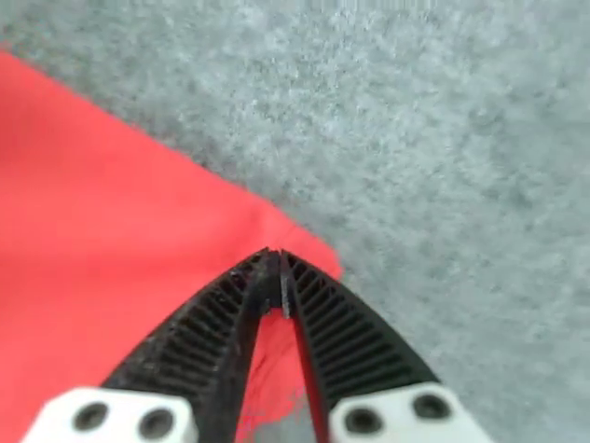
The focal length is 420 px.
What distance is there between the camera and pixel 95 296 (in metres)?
0.149

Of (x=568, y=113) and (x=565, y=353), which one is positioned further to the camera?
(x=565, y=353)

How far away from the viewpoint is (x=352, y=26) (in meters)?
0.145

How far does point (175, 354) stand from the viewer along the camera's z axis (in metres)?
0.091

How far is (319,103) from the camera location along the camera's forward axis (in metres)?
0.148

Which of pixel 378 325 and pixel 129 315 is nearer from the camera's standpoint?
pixel 378 325

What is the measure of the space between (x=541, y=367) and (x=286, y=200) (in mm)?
132

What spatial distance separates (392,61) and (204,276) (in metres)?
0.101

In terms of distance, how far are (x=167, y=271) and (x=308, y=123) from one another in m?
0.072

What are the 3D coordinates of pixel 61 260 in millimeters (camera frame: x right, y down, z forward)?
(-80, 13, 145)

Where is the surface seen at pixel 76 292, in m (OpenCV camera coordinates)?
(-0.076, 0.025, 0.149)

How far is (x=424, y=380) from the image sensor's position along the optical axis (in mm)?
84

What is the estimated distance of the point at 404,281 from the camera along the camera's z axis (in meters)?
0.165

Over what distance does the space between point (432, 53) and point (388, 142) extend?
3.4cm

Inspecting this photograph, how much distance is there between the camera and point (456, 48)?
0.151 metres

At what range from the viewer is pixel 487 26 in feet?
0.493

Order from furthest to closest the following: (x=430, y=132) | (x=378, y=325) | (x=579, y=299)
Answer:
(x=579, y=299)
(x=430, y=132)
(x=378, y=325)

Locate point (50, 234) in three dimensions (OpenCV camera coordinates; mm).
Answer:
(-83, 4, 143)

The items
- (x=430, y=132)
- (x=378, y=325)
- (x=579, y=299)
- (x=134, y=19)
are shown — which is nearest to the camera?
(x=378, y=325)

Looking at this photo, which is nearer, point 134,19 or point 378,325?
point 378,325

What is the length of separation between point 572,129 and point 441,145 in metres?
0.053

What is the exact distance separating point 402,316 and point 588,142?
0.323 ft

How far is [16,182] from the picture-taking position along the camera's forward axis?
5.45 inches
